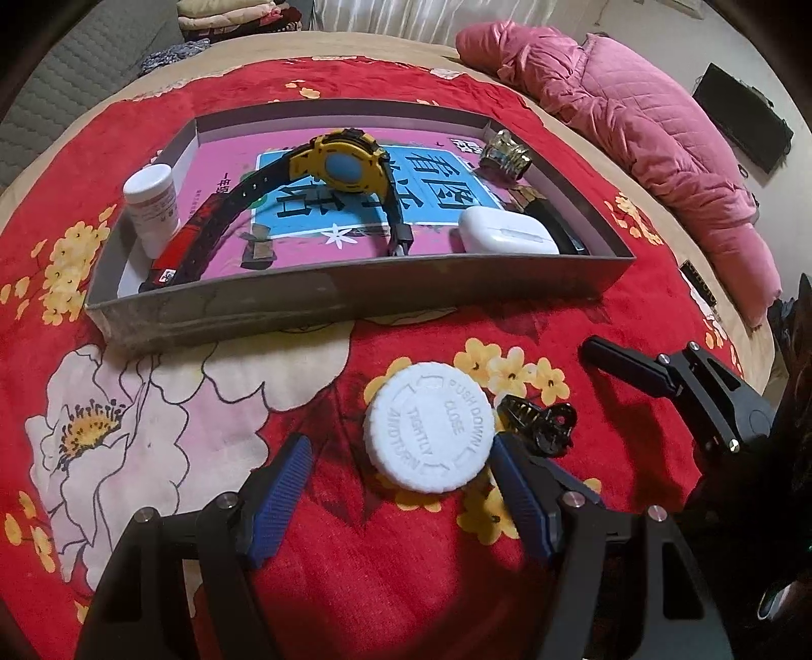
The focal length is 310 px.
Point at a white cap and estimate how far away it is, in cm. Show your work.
Position in the image: (430, 427)
Edge pixels: (401, 488), (457, 368)
Apparent size = √((457 − 401)² + (488 − 368)²) = 132 px
Real size ≈ 4.9 cm
Distance = focal length × real size ÷ apparent size = 310 × 4.9 ÷ 132 = 11.5 cm
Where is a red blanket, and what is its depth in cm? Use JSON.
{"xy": [153, 406], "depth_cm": 9.7}
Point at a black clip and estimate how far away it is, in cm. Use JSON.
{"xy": [541, 427], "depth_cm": 13.1}
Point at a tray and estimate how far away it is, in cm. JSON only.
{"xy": [356, 300], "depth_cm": 12.3}
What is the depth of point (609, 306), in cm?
18.7
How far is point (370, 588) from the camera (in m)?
0.087
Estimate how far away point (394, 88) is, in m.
0.325
